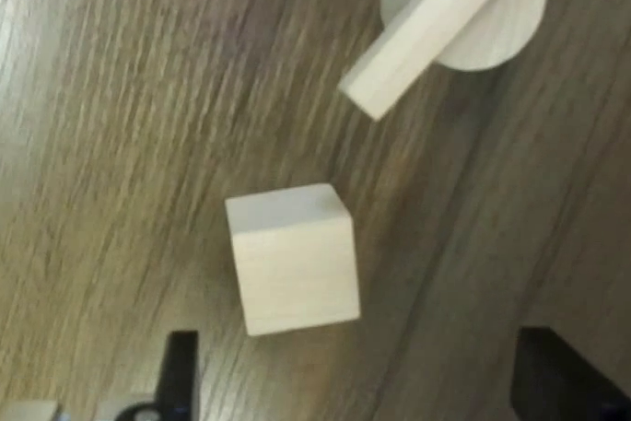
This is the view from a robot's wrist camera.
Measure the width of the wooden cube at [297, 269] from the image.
0.030m.
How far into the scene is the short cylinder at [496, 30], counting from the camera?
0.145m.
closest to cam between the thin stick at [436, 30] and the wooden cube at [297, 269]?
The thin stick.
